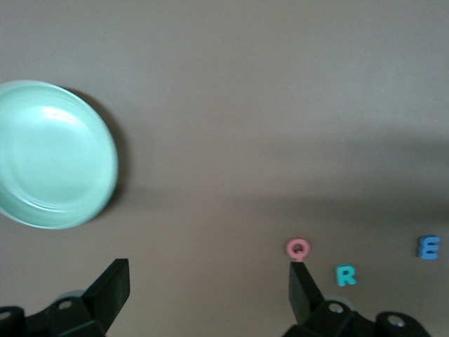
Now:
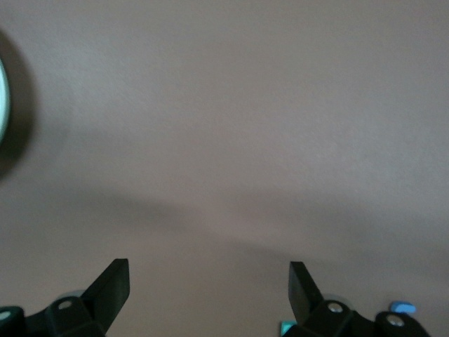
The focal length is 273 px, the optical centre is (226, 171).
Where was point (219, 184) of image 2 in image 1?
[271, 175]
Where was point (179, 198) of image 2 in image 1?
[242, 191]
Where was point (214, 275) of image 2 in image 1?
[278, 241]
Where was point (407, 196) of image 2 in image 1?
[420, 154]
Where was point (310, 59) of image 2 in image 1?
[324, 64]
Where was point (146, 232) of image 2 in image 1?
[223, 220]
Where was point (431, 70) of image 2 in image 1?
[426, 49]
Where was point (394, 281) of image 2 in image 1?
[419, 221]
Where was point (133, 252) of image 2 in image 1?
[217, 236]
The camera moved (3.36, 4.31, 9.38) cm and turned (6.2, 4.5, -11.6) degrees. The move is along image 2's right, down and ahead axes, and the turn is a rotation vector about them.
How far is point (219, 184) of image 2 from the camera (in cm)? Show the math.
Same point in image 1: (271, 175)
Lens distortion: small
Corrected for the turn = (271, 175) rotated by (-6.2, -4.5, 11.6) degrees = (245, 211)
Disparity in y = 211 − 184 = 27 px
Pixels from centre = 211 − 171 = 40 px
Depth = (focal length × move down − pixels from centre × move ahead) ÷ disparity = (273 × 4.31 − 40 × 9.38) ÷ 27 = (1176.63 − 375.2) ÷ 27 = 801.43 ÷ 27 = 29.7 cm
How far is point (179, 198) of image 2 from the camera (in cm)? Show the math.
Same point in image 1: (242, 191)
Lens distortion: small
Corrected for the turn = (242, 191) rotated by (-6.2, -4.5, 11.6) degrees = (213, 222)
Disparity in x = 213 − 179 = 34 px
Pixels from centre = 213 − 226 = -13 px
Depth = (focal length × move right − pixels from centre × move ahead) ÷ disparity = (273 × 3.36 − (-13) × 9.38) ÷ 34 = (917.28 − (-121.94)) ÷ 34 = 1039.22 ÷ 34 = 30.6 cm
